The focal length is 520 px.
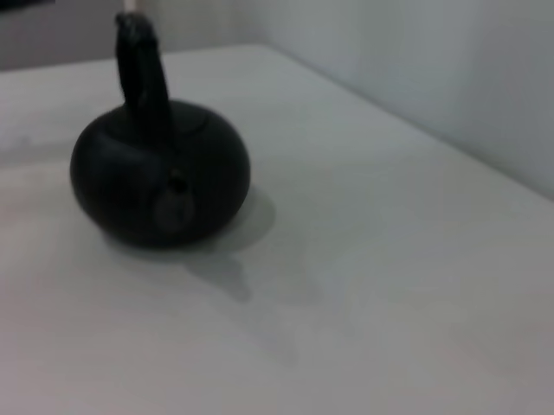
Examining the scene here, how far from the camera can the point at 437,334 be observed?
0.307 m

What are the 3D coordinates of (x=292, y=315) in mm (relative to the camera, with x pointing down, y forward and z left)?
(65, 322, -6)

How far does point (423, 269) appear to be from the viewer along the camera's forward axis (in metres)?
0.357

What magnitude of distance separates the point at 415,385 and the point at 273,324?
0.087 meters

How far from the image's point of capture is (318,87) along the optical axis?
0.665 metres

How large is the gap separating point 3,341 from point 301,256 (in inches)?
7.52

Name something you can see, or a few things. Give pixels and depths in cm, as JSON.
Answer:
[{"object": "tabletop", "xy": [390, 285], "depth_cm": 34.3}]

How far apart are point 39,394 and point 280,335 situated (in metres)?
0.131

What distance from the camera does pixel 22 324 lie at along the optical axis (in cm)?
31.6

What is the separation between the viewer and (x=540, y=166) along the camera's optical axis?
43.7 cm

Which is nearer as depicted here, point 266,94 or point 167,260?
point 167,260

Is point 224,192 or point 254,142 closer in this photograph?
point 224,192

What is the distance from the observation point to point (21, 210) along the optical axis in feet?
1.390

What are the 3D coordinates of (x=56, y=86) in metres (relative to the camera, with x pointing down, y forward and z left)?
(-0.155, 0.674, 0.288)

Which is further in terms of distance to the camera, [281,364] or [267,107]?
[267,107]

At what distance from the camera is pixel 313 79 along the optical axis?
27.20 inches

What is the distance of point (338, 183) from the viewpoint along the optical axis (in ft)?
1.500

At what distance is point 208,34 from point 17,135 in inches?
21.80
